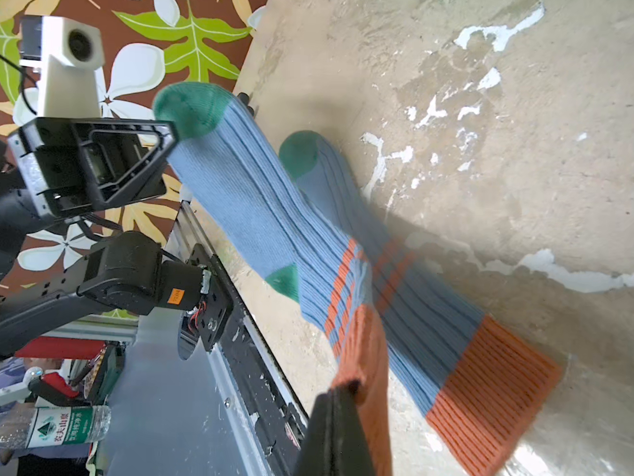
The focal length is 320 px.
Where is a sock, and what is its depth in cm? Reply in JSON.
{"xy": [477, 379], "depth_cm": 17.4}
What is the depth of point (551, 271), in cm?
16.8
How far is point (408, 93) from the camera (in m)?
0.277
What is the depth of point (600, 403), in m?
0.142
